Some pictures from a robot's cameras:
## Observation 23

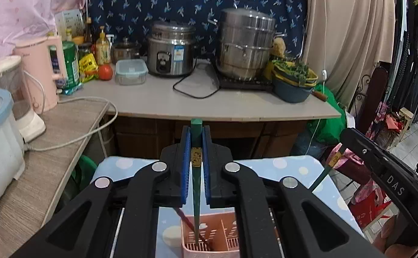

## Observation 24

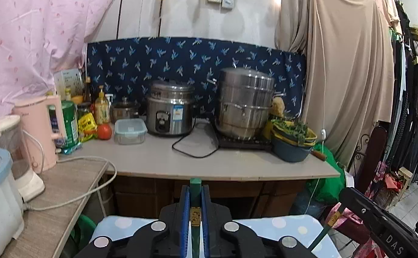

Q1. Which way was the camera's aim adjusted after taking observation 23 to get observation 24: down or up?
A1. Up

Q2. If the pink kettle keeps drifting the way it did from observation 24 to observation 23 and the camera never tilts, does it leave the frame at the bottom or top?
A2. Top

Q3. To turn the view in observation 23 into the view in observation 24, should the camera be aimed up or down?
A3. Up

